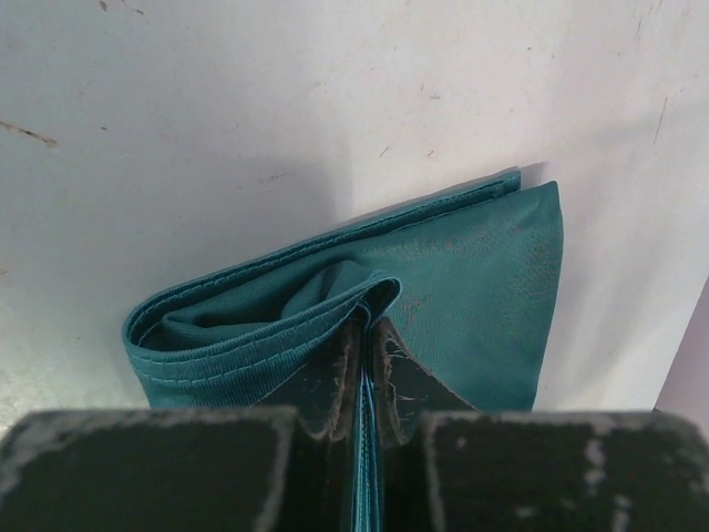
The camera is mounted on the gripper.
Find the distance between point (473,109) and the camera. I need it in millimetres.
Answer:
around 151 millimetres
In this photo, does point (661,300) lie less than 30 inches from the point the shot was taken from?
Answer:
yes
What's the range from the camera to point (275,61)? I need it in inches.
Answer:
around 4.1 inches
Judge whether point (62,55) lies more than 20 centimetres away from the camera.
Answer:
no
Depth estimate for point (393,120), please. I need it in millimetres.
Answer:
around 132 millimetres
